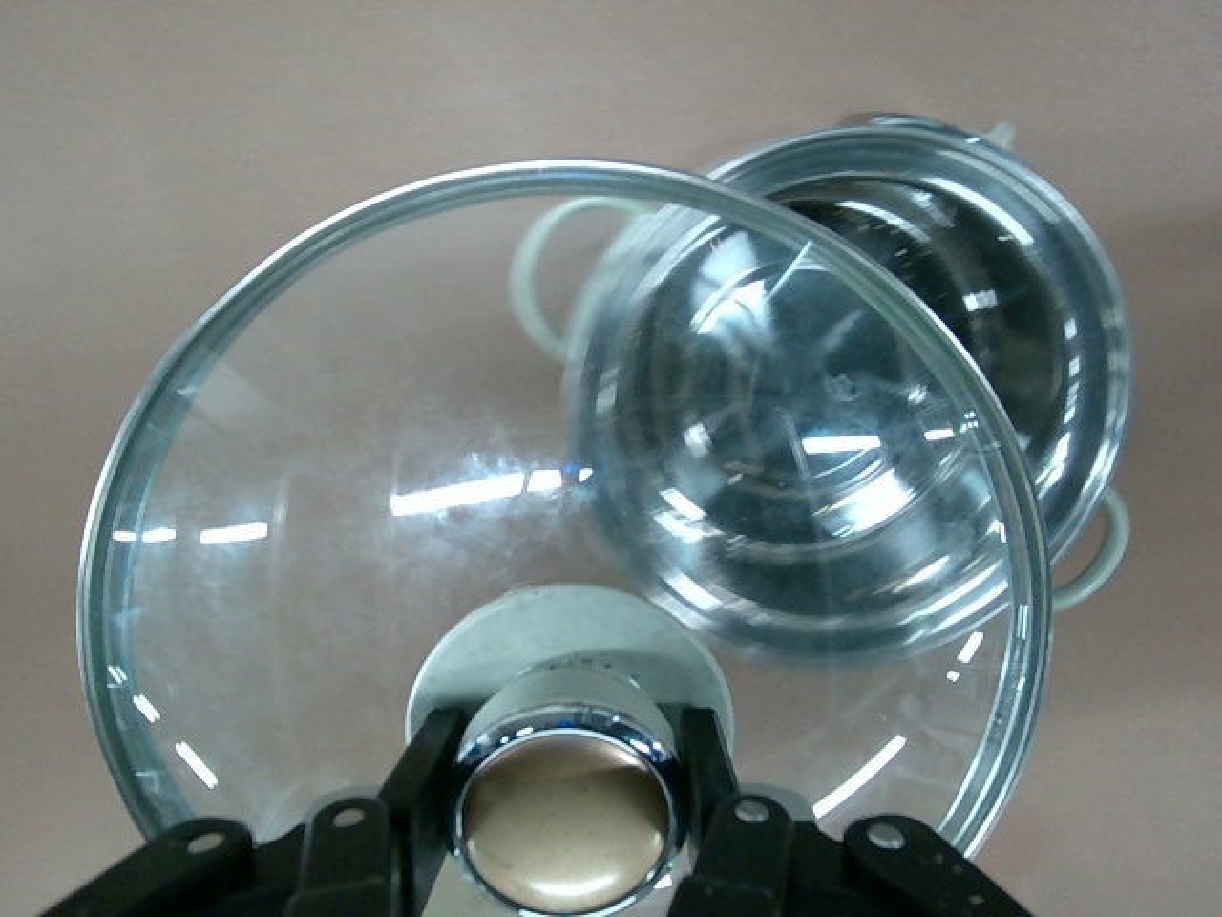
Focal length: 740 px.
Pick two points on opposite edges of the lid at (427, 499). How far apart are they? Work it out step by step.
Real span ≈ 22.8 cm
Edges: (95, 494), (1035, 509)
Span in pixels = √((1035 − 95)² + (509 − 494)²) = 940 px
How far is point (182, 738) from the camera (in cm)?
20.9
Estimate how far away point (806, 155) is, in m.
0.280
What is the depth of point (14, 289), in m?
0.428
